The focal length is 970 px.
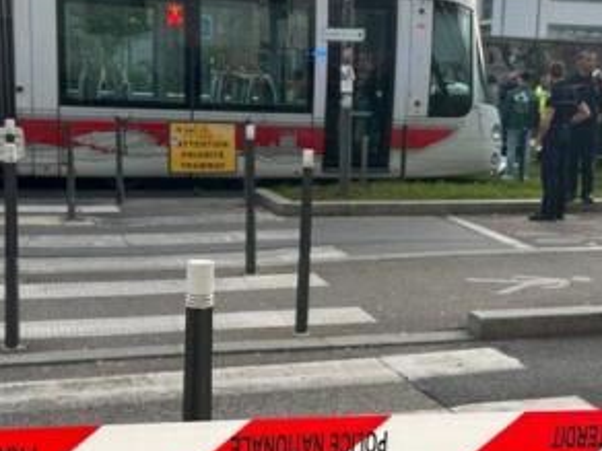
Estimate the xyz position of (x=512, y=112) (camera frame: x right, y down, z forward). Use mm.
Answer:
(3723, -1995, 16902)

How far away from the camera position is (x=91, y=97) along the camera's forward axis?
1343cm

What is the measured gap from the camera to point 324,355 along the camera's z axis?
6760 millimetres

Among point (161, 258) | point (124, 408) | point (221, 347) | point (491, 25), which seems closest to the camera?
point (124, 408)

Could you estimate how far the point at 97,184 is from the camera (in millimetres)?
14574

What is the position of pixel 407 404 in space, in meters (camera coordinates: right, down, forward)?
(0.63, 1.05, 5.74)

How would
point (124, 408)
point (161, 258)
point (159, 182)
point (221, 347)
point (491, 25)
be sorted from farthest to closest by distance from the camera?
point (491, 25)
point (159, 182)
point (161, 258)
point (221, 347)
point (124, 408)

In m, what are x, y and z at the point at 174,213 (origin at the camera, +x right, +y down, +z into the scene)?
(-1.60, -0.16, 12.54)

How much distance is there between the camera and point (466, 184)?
579 inches

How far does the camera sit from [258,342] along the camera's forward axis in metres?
6.90

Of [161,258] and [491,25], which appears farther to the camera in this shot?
[491,25]

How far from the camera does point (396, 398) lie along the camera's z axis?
5.85 meters

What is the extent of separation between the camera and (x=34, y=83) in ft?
43.4

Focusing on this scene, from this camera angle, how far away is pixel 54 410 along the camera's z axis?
558 cm

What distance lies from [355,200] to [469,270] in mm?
3464

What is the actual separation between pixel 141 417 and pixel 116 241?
210 inches

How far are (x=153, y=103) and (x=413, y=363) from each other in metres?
8.15

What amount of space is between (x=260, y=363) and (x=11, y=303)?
5.68 ft

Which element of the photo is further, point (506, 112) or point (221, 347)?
point (506, 112)

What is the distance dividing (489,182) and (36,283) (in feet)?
28.0

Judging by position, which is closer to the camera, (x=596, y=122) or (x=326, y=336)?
(x=326, y=336)

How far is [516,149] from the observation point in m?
16.9

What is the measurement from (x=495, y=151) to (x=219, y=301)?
880cm
